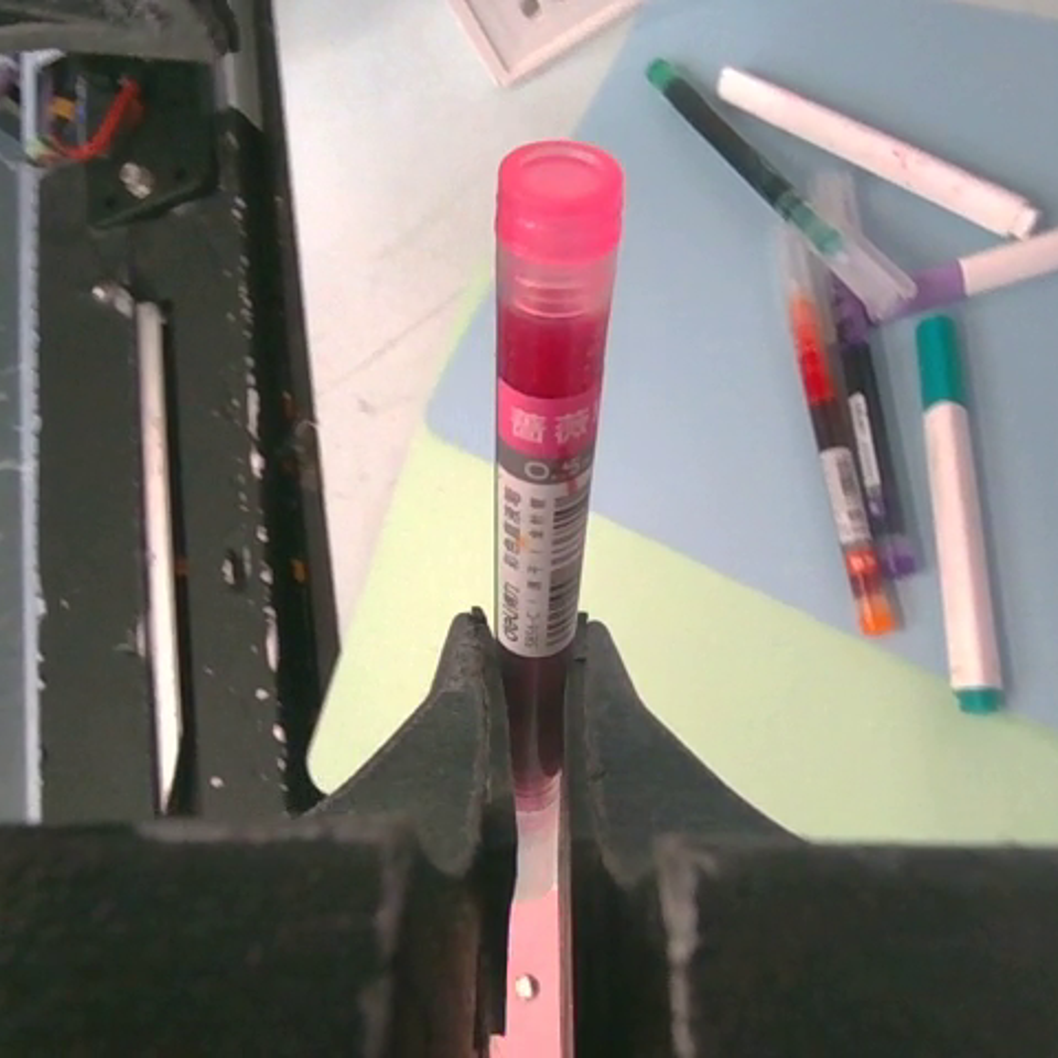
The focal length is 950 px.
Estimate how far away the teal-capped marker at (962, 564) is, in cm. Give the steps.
Physical size ≈ 12.2 cm
Opposite edges: (934, 315), (979, 712)
Apparent size = sqrt((979 - 934)^2 + (712 - 315)^2) = 400 px
Distance = focal length * physical size / apparent size = 950 * 12.2 / 400 = 29.0 cm
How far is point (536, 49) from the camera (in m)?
0.375
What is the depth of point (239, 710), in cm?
37.1
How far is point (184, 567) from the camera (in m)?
0.396
